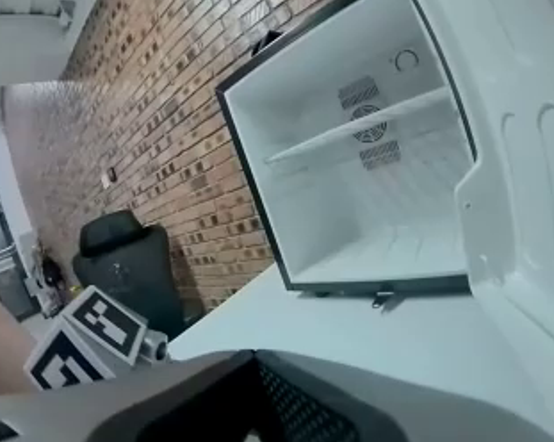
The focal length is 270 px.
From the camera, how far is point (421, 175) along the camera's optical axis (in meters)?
0.464

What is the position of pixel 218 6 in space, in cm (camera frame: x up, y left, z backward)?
(68.7, 17.6, -69.9)

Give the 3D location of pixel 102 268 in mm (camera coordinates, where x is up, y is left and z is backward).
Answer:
(-221, 780, -1058)

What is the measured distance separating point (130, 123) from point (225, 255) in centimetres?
82.0

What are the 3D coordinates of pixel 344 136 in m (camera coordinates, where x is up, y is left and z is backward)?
(0.166, -0.135, -0.512)

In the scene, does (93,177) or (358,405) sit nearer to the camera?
(358,405)

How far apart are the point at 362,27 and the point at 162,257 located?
112.0 centimetres

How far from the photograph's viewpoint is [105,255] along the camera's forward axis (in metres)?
1.075

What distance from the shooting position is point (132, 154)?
1264mm

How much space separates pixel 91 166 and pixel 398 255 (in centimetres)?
197.4

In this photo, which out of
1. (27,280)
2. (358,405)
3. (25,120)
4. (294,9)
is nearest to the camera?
(358,405)

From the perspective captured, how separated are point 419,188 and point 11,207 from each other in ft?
14.625

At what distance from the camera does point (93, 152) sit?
154.4cm

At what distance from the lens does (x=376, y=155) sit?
1.645ft

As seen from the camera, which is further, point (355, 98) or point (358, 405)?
point (355, 98)

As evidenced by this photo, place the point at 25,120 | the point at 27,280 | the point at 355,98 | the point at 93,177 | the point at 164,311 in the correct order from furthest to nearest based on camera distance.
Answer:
the point at 27,280 → the point at 25,120 → the point at 93,177 → the point at 164,311 → the point at 355,98

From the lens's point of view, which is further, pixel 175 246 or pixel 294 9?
pixel 175 246

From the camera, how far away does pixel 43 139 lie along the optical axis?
2.140 metres

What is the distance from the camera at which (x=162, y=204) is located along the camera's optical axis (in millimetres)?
1253

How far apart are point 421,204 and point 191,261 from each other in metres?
1.082

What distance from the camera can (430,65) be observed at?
1.259 feet

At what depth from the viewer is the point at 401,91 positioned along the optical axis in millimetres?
427

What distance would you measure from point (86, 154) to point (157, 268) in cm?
119.0
